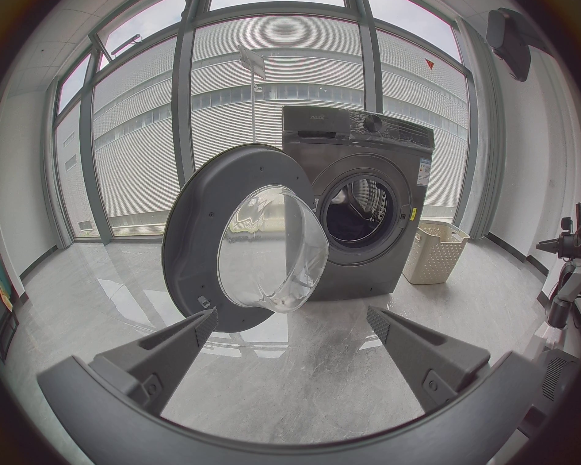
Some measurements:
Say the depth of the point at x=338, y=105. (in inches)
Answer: Roughly 38.6 inches.
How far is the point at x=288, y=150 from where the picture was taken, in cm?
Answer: It's about 46.6 centimeters away.
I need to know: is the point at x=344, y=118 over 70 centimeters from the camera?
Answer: no
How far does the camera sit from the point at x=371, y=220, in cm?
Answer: That's 65.8 centimeters.
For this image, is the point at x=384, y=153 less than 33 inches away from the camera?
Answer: yes
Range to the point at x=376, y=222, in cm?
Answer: I'd say 65.9 centimeters.
